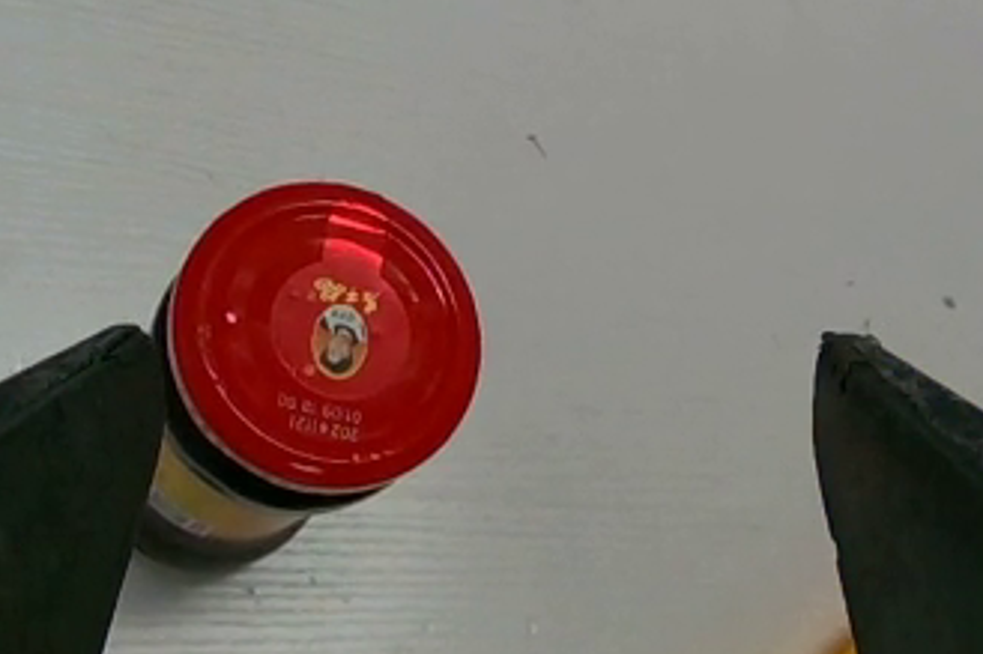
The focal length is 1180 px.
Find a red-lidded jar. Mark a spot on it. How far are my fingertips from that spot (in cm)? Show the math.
Where the fingertips would meet: at (481, 352), depth ≈ 14.9 cm
Red-lidded jar: at (318, 327), depth ≈ 23.9 cm
Forward = object depth - fingertip depth = 23.9 - 14.9 = 9.0 cm
Right of the fingertips ≈ -3.6 cm
Down from the fingertips ≈ 0.5 cm
Distance = sqrt(forward^2 + right^2 + down^2) = sqrt(9.0^2 + (-3.6)^2 + 0.5^2) = 9.7 cm
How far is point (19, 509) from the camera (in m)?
0.109
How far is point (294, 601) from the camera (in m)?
0.346
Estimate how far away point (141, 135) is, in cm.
38.2
